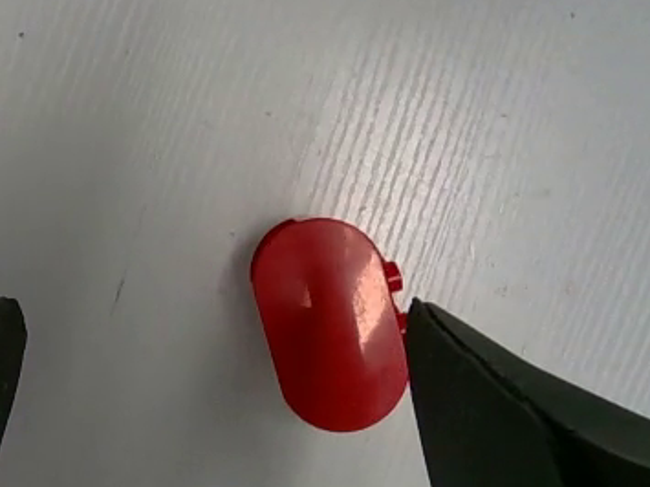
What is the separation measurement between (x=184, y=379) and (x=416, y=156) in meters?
0.11

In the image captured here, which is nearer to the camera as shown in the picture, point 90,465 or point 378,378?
point 378,378

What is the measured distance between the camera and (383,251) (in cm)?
24.2

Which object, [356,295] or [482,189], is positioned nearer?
[356,295]

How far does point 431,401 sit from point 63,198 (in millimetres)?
146

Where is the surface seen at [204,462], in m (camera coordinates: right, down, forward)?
(-0.041, 0.073, 0.238)

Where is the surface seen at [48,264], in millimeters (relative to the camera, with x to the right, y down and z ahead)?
(-91, 7, 228)

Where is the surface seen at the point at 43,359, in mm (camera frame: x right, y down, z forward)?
(-94, 39, 229)

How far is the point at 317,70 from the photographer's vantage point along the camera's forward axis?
0.23 m

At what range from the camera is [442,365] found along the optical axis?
12.8 centimetres

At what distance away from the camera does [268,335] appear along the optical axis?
21.1 cm

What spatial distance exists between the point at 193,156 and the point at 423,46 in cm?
8.4

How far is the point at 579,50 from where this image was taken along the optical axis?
0.25 m

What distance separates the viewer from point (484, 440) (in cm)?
10.7

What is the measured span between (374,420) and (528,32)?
13.5 centimetres

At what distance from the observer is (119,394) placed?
0.765ft

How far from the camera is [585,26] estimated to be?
24.6cm

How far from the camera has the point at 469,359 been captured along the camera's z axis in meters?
0.11

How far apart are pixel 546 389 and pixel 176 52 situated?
6.72 inches

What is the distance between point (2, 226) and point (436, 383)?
0.16 meters

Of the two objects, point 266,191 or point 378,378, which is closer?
point 378,378
